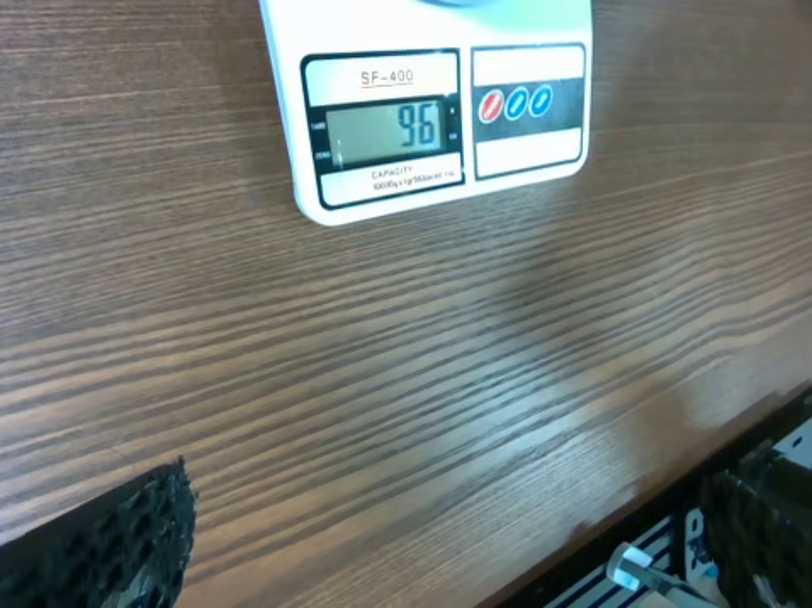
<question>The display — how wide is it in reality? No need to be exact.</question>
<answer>That'd be about 2cm.</answer>
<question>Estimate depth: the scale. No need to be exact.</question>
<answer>Close to 22cm.</answer>
